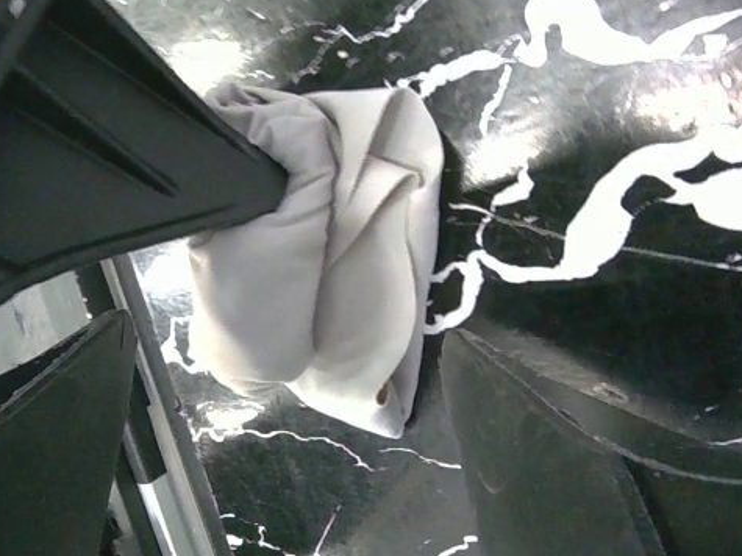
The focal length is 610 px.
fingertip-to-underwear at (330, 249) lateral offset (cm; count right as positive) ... 1.4
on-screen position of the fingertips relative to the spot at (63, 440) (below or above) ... above
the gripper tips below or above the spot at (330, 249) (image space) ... below
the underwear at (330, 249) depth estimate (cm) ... 17.7
